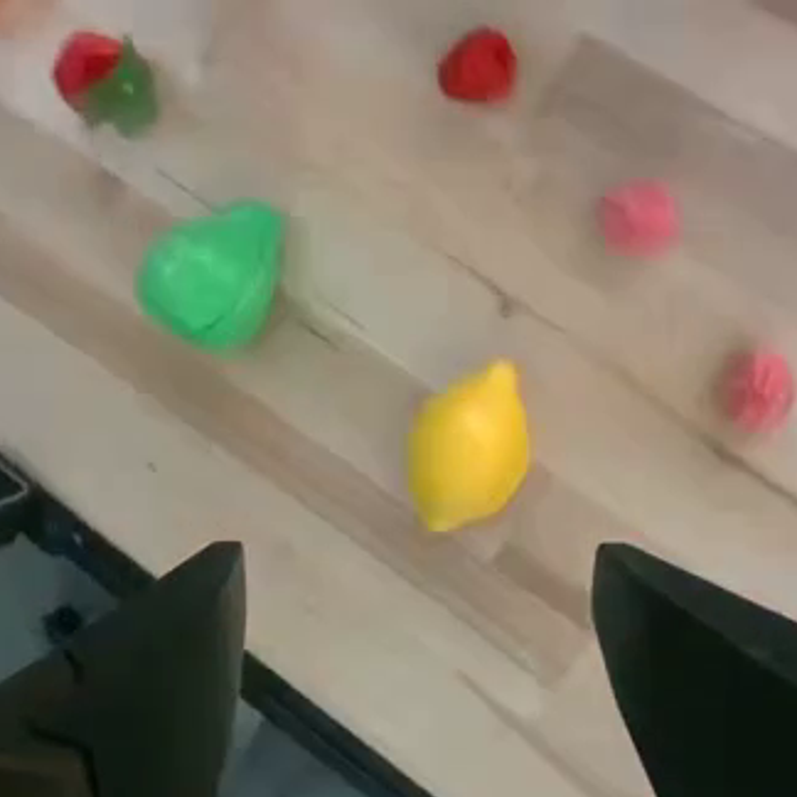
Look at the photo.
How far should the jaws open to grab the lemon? 44 millimetres
